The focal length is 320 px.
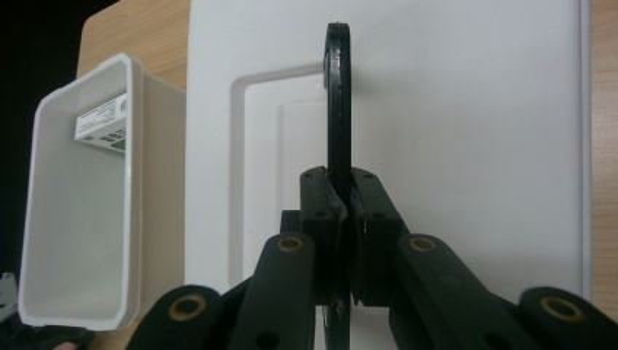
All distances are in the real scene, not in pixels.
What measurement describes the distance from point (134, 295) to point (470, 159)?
0.25m

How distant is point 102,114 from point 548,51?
39.2cm

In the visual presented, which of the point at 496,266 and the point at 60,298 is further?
the point at 60,298

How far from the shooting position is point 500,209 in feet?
0.42

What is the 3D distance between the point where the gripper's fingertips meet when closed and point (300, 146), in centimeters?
7.6

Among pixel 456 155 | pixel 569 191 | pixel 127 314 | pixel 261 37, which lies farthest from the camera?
pixel 127 314

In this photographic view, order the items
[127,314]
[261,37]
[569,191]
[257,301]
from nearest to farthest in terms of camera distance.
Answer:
[257,301] → [569,191] → [261,37] → [127,314]

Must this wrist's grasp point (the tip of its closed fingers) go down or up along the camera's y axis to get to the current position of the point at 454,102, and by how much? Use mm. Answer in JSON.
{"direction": "up", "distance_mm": 41}

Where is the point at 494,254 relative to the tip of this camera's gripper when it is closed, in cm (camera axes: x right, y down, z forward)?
(6.6, 2.4, 1.4)

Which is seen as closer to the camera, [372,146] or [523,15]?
[523,15]

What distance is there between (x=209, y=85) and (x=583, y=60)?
188mm

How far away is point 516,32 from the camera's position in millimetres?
128

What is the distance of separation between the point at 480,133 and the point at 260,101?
12.3 cm

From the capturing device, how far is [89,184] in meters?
0.38

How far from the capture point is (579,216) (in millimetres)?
110

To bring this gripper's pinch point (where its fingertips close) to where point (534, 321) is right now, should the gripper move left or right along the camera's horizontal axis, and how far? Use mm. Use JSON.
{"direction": "right", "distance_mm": 30}

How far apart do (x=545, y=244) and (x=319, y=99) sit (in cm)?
12.4

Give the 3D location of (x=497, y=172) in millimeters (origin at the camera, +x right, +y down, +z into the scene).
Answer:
(78, -1, 129)

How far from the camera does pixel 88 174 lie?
15.12 inches

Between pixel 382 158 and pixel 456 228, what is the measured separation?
1.88 inches

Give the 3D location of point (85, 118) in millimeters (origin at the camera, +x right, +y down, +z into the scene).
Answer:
(-258, -66, 364)

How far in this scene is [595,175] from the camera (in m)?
0.22

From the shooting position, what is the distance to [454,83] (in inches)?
5.60

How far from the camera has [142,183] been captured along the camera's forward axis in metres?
0.27

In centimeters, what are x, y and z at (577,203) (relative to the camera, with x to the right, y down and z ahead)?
(9.6, 1.0, 11.1)

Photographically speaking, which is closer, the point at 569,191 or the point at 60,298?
the point at 569,191

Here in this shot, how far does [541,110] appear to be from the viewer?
120 millimetres
